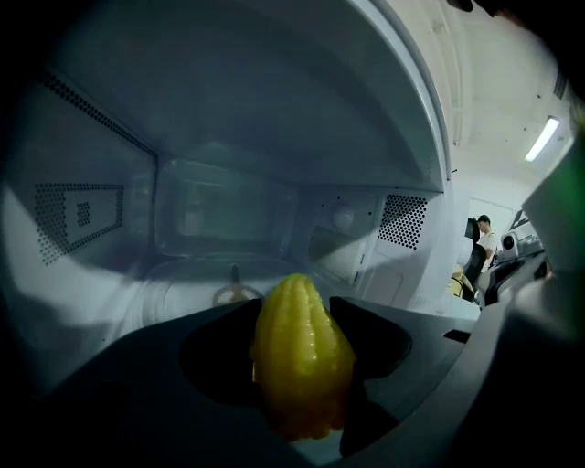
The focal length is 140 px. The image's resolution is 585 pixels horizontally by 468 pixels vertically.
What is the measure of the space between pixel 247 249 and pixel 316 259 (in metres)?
0.15

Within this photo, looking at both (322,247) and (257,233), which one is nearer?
(322,247)

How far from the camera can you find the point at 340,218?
0.686ft

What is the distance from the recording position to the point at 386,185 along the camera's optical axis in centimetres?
14.7

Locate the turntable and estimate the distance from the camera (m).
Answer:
(173,275), 0.151 m

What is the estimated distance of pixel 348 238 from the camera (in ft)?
0.64

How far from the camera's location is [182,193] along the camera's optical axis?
0.661 feet

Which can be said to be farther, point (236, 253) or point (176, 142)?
point (236, 253)

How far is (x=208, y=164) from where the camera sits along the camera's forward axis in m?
0.21

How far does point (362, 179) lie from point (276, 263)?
0.698ft

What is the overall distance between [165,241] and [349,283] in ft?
1.02

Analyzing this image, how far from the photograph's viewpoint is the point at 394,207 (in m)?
0.14

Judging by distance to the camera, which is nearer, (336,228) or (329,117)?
(329,117)

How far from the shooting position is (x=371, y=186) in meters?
0.17

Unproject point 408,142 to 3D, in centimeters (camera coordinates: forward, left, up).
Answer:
(8.4, -9.5, 7.6)

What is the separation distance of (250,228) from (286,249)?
0.10 meters

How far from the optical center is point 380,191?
0.16 meters

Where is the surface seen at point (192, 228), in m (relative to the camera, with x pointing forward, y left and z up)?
(0.227, 0.192, 0.010)

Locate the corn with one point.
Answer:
[304,357]
